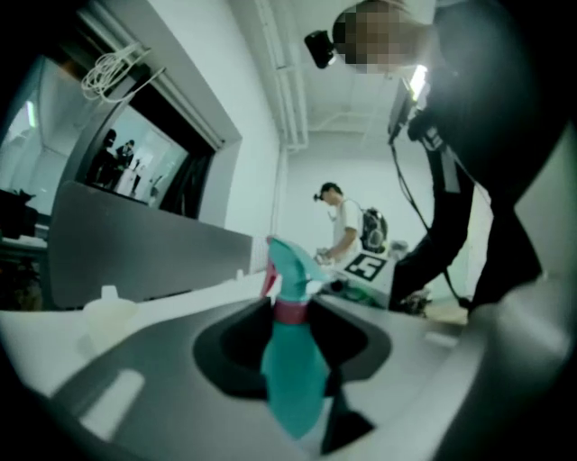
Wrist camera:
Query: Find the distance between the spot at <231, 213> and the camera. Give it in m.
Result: Estimated at 0.864 m.
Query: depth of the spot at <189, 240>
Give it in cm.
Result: The depth is 37.5 cm.
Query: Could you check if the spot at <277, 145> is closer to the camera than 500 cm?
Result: Yes
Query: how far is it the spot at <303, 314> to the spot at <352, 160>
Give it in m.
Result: Estimated: 2.749 m.
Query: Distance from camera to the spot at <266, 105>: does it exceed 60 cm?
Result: Yes
